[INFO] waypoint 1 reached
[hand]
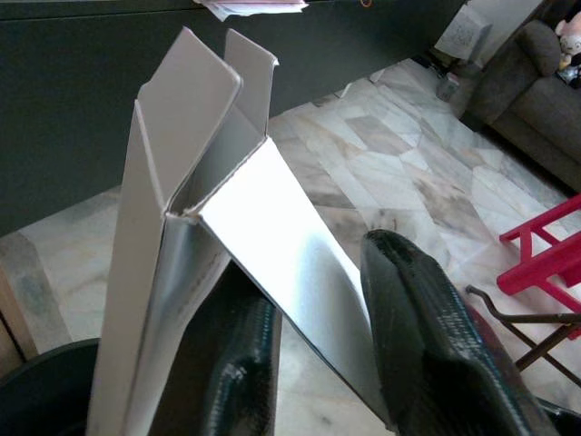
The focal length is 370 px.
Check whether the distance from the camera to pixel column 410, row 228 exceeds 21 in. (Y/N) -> Y
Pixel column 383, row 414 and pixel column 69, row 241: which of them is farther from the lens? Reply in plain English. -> Of pixel column 383, row 414 and pixel column 69, row 241, the camera is farther from pixel column 69, row 241.
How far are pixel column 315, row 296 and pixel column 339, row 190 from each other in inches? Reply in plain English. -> The actual distance between pixel column 315, row 296 and pixel column 339, row 190 is close to 48.7 in.
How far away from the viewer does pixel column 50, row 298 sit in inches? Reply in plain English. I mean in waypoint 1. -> The camera sees pixel column 50, row 298 at a depth of 29.9 in.
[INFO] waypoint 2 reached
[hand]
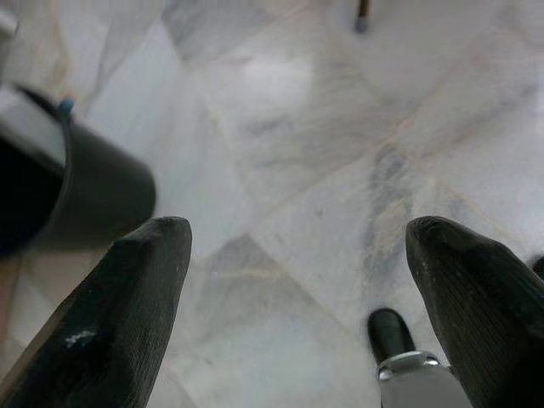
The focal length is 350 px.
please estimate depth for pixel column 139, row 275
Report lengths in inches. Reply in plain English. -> Measured from the camera, pixel column 139, row 275 is 2.6 in away.
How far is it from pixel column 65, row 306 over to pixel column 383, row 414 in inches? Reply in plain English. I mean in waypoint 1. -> Pixel column 383, row 414 lies at a distance from pixel column 65, row 306 of about 33.9 in.
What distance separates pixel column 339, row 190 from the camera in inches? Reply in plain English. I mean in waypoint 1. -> Measured from the camera, pixel column 339, row 190 is 51.3 in away.
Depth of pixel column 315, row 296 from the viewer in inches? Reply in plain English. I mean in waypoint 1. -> The camera sees pixel column 315, row 296 at a depth of 3.2 in.
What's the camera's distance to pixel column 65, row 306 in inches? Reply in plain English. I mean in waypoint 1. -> The camera is separated from pixel column 65, row 306 by 30.0 in.
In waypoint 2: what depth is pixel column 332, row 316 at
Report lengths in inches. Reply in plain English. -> Relative to the camera, pixel column 332, row 316 sits at a depth of 25.8 in.
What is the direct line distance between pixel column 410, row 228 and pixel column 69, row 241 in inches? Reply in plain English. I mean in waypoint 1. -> The vector from pixel column 410, row 228 to pixel column 69, row 241 has a length of 42.4 in.
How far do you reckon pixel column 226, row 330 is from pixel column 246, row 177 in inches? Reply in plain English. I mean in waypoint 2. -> The actual distance between pixel column 226, row 330 and pixel column 246, row 177 is close to 12.7 in.
